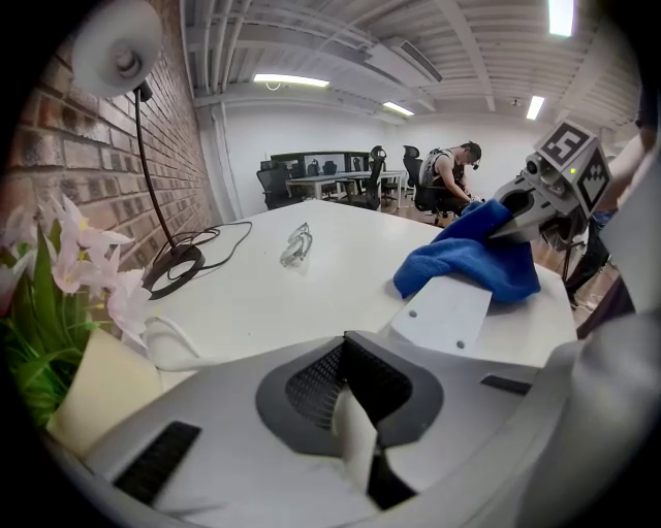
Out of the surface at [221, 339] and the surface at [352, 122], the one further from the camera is the surface at [352, 122].
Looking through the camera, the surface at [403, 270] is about 0.16 metres away.
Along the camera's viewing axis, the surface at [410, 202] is 3.55 metres out.
